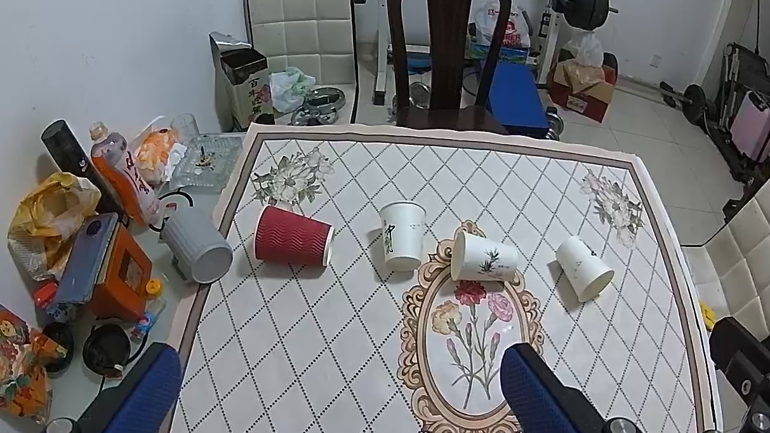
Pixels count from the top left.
Query: A tight bounding box around the white cup at column 587, row 272 must grow to also include the red ribbed cup at column 287, row 237. Which side edge has to be pushed outward, the left or right one?
Result: left
Query: Suppose the picture is spun 180°: on which side of the grey cup at column 202, row 257 does the white cup at column 587, row 272 land, right or left?
Result: left
Query: Which way should I slide the crop box to centre the grey cup at column 202, row 257, left or right?
Result: left
